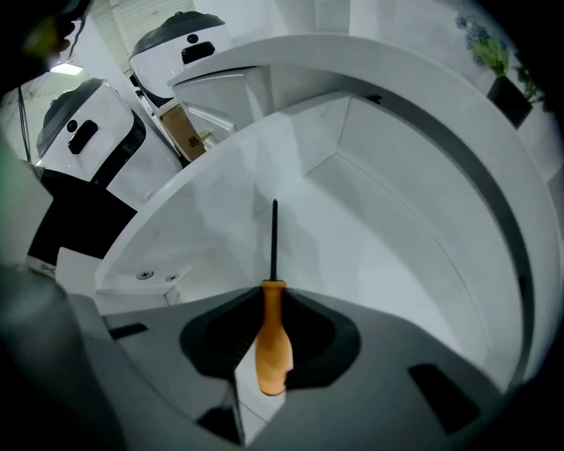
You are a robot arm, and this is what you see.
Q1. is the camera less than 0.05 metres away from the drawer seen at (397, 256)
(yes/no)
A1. No.

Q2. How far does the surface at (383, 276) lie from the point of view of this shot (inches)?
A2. Looks like 4.4 inches.

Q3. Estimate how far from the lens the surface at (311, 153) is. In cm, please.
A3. Somewhere near 13.8 centimetres.

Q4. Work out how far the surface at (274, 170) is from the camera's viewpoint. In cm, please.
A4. Somewhere near 12.2 centimetres.

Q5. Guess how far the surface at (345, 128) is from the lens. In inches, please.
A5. It's about 5.3 inches away.

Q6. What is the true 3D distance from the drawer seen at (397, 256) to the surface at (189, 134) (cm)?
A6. That's roughly 66.6 centimetres.

